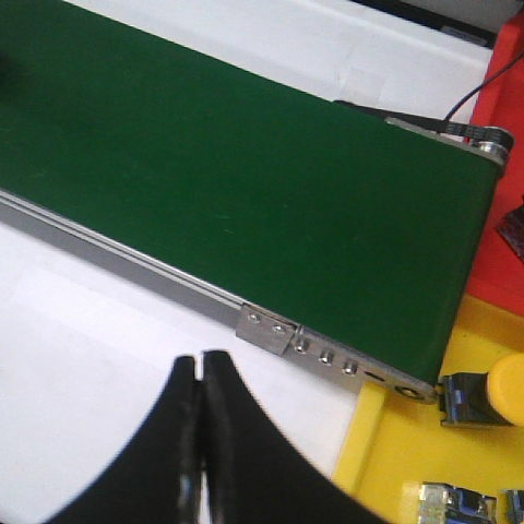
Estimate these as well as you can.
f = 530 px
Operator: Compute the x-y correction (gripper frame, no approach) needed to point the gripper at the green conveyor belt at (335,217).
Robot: 81 millimetres right, 23 millimetres down
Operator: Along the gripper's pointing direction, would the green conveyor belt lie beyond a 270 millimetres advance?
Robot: no
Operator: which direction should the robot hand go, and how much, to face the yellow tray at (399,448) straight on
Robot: 122 millimetres right, 161 millimetres down
